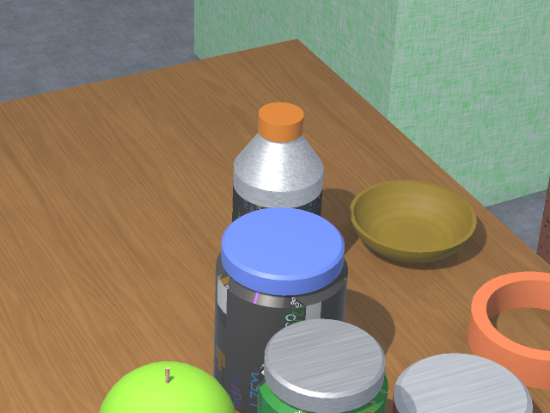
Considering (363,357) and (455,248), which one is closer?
(363,357)

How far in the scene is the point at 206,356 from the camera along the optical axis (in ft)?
3.169

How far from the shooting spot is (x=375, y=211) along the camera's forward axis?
1096 millimetres

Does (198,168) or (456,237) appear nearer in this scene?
(456,237)

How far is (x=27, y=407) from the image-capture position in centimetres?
91.9

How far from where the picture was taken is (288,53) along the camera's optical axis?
1318 millimetres

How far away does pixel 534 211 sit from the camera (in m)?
2.680

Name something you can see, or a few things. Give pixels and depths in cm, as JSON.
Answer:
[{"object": "jar", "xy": [271, 289], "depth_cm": 85.9}]

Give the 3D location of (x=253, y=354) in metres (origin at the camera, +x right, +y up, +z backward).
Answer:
(-0.013, -0.089, -0.885)

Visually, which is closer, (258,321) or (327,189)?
(258,321)

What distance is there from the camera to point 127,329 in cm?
98.6

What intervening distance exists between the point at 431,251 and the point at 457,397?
0.540ft

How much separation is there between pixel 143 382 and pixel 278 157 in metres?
0.201

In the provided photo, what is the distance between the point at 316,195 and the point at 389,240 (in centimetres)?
11.6

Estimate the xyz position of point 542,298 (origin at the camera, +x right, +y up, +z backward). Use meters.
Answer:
(0.186, -0.064, -1.017)

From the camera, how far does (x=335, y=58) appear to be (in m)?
2.557

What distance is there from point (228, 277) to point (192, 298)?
0.471 feet

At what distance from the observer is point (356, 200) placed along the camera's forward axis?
1.081m
